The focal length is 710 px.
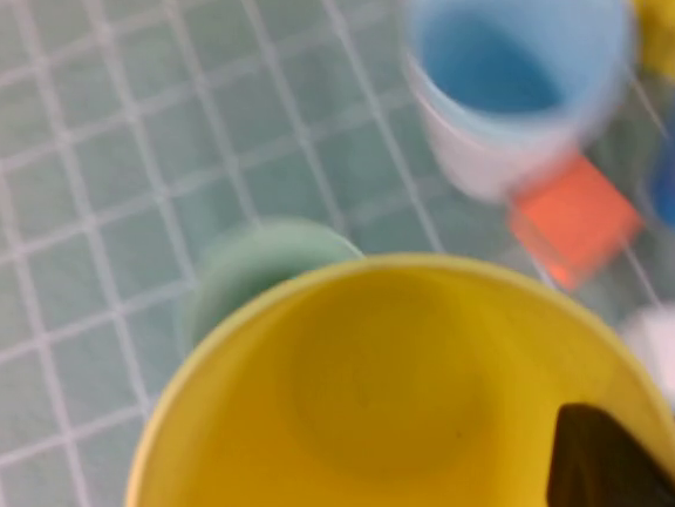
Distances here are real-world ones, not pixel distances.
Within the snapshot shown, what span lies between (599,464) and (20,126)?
1.220ft

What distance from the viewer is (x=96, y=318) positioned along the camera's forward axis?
35.6cm

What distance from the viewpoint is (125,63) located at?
389 mm

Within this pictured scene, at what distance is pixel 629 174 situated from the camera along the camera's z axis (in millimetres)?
351

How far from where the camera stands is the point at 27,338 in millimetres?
357

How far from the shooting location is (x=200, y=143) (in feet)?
1.23

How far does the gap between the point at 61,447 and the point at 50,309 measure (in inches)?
2.71

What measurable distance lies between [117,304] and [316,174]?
4.75 inches

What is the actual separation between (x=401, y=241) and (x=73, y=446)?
0.617 feet

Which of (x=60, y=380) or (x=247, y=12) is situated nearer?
(x=60, y=380)

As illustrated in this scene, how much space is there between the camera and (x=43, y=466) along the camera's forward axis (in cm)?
34.0

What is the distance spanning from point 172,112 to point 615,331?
0.25 metres

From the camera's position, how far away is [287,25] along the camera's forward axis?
385 mm

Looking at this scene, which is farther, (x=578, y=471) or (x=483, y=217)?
(x=483, y=217)

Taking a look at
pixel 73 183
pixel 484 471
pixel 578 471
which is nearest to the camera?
pixel 578 471

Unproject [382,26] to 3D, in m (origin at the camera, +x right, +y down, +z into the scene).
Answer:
(0.024, -0.121, 0.381)

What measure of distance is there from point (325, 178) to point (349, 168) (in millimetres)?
14

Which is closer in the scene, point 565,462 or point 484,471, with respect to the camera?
point 565,462

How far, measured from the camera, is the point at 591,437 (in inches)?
3.89

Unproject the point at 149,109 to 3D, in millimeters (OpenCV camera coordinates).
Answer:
(-101, -77, 381)

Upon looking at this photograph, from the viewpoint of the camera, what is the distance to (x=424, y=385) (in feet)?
0.51

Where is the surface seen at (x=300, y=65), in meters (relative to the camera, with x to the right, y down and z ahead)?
(-0.020, -0.101, 0.380)

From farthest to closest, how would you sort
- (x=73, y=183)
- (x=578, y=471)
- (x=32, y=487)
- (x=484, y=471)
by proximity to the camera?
(x=73, y=183), (x=32, y=487), (x=484, y=471), (x=578, y=471)
